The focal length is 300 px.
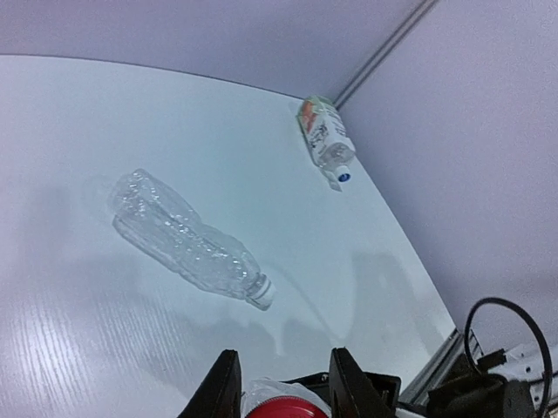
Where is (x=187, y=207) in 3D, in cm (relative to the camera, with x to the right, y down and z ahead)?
(-9.2, 0.4, 31.6)

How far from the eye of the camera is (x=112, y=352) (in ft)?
0.752

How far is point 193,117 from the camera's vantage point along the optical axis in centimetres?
48.3

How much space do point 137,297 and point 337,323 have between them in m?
0.269

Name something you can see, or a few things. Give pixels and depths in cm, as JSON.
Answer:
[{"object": "blue-and-white cap", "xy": [343, 176], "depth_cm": 56.7}]

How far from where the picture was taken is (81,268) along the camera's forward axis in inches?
10.12

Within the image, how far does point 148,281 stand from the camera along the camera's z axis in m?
0.292

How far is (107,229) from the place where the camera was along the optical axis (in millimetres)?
297

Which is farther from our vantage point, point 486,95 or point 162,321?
point 486,95

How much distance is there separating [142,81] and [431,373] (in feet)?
2.400

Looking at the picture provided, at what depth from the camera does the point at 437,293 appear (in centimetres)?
58.4

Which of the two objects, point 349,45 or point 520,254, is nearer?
point 520,254

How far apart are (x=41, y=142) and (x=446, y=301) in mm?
841

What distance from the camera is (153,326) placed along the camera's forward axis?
0.878 ft

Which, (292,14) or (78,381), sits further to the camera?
(292,14)

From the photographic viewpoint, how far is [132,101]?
42.6cm

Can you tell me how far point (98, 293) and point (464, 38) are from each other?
824 millimetres

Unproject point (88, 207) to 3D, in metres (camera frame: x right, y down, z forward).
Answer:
(-0.210, 0.004, 0.297)
